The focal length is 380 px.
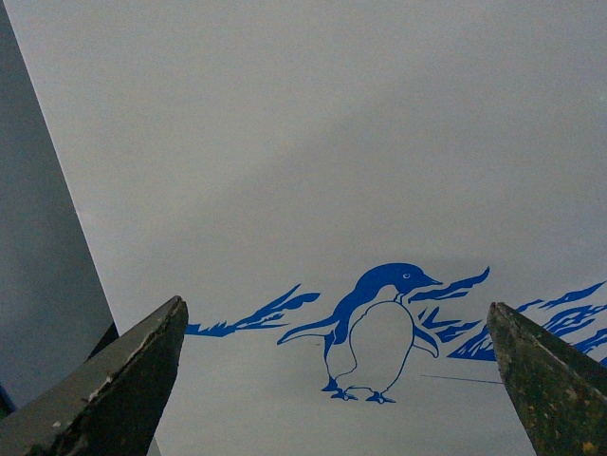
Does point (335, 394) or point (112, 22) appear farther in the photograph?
point (335, 394)

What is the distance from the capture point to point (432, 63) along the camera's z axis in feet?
0.562

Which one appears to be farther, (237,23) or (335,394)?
(335,394)

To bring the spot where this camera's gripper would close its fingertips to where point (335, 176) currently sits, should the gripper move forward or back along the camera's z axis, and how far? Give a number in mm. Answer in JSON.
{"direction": "forward", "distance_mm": 99}

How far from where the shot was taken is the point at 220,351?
27.5 centimetres

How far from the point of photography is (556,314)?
0.231m

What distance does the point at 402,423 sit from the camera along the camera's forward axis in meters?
0.297

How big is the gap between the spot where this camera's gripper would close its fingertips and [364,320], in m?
0.151

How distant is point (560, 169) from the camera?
0.625 feet

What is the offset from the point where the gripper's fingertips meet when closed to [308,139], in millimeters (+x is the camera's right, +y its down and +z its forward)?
(-6, -69, 91)

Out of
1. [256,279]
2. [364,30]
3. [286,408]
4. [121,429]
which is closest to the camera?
[121,429]

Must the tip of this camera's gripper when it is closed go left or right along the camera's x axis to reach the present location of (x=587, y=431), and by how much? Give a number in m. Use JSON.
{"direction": "right", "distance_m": 0.044}

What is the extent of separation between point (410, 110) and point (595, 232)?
0.125 metres

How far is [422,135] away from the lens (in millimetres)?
187

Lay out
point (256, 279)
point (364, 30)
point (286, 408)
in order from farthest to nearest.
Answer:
1. point (286, 408)
2. point (256, 279)
3. point (364, 30)

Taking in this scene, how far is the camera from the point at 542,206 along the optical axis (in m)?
0.201

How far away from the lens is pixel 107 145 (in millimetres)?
205

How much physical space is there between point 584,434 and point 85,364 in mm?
96

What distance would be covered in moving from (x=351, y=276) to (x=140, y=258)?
0.132 meters

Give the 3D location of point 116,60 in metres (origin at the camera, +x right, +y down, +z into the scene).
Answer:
(-0.091, -0.084, 0.183)

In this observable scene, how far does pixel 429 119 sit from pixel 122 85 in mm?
153

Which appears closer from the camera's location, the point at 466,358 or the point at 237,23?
the point at 237,23

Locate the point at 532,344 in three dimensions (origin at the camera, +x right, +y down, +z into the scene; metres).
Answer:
(0.051, 0.025, 0.083)

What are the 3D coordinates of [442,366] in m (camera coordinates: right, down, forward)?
(0.096, 0.091, 0.260)

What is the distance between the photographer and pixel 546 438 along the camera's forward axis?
0.080 m

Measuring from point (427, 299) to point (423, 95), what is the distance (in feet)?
0.397

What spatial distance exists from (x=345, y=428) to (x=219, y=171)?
234 mm
